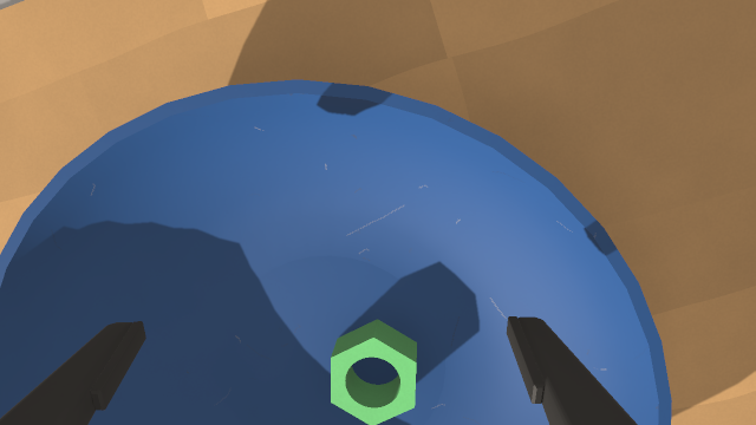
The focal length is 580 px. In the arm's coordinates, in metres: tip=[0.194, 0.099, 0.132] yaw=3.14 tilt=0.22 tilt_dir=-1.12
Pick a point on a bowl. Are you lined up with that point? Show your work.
Bowl: at (314, 259)
Where the gripper would land: (355, 254)
Error right in the picture ≈ -0.012 m
Error up in the picture ≈ -0.002 m
Picture right, in the arm's axes = (cos(yaw), sin(yaw)) = (cos(3.14), sin(3.14)) = (-1.000, 0.002)
Picture up, in the arm's axes = (-sin(yaw), cos(yaw)) = (-0.002, -1.000)
Move = error right × picture right + error up × picture up = -0.012 × (-1.000, 0.002) + (-0.002) × (-0.002, -1.000) = (0.012, 0.002) m
New position = tip + move = (0.194, 0.099) + (0.012, 0.002) = (0.206, 0.101) m
Distance to move = √(0.012² + 0.002²) = 0.012 m
Lined up (within 0.02 m)? 0.012 < 0.02, so yes
